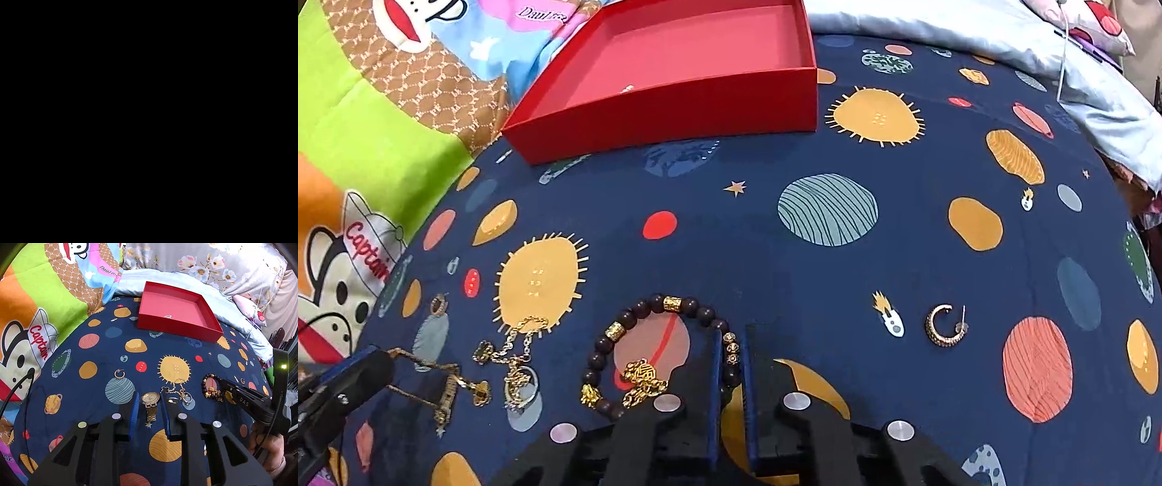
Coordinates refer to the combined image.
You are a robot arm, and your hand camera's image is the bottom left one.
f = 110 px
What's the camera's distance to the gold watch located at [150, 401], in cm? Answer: Roughly 12.2 cm.
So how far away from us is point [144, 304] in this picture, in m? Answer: Roughly 0.345 m.
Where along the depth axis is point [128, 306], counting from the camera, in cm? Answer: Roughly 35.7 cm.
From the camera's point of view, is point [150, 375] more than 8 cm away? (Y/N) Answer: Y.
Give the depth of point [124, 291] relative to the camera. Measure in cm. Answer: Roughly 40.0 cm.
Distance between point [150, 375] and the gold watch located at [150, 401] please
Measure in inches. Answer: Roughly 3.1 in.
